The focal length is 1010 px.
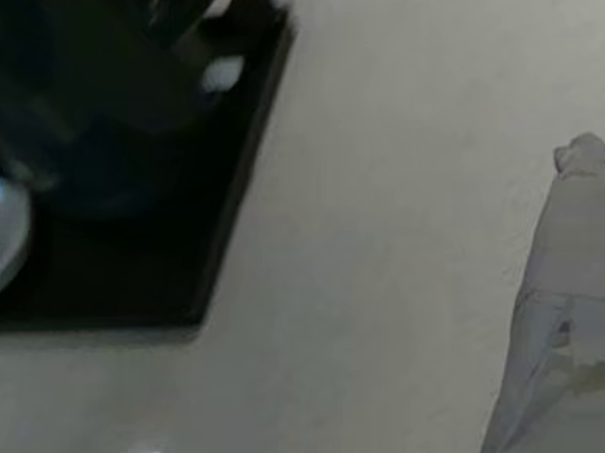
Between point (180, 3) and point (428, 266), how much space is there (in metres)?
0.190

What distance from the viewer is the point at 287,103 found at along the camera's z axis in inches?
24.03

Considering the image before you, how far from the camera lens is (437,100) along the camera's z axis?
56.9 cm

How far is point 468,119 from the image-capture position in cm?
55.0

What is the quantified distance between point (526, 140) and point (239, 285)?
0.167 meters

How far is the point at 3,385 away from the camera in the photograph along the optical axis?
21.65 inches

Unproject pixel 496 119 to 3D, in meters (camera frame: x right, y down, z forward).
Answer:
(0.105, -0.059, 0.542)

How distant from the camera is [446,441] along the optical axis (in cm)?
43.8

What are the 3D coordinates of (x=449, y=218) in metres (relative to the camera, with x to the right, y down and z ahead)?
(0.076, -0.004, 0.513)

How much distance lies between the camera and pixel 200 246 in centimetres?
56.7

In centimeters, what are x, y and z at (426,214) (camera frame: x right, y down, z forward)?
(6.4, -0.6, 52.1)

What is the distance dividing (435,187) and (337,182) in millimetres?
57

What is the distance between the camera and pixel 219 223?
56.8 centimetres

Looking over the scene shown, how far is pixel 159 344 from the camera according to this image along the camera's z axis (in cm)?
53.2

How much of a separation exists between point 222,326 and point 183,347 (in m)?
0.021

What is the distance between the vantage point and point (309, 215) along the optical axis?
550 millimetres
